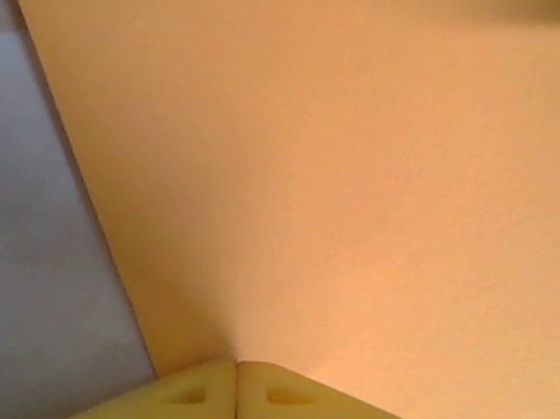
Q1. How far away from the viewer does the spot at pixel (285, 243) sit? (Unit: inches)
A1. Around 3.7 in.

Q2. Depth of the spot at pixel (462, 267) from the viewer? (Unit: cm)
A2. Looks like 11.9 cm.

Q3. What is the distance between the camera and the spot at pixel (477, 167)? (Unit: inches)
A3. Maybe 4.5 in.

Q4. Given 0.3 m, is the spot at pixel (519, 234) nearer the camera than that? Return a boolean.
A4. True

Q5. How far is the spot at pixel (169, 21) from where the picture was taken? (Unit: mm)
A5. It's 74 mm away.

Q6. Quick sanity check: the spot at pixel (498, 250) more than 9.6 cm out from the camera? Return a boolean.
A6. True

